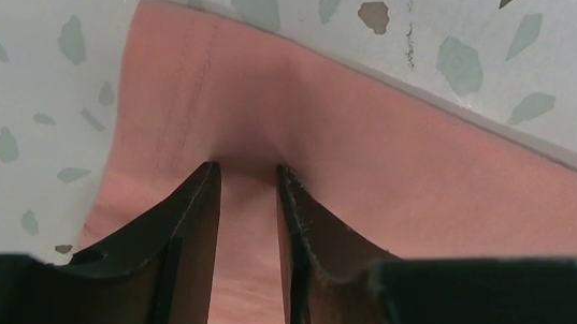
the pink cloth at 216,88 L/R of the fingertips: left
fingertip approach distance the pink cloth at 216,88 (centimetres): 2
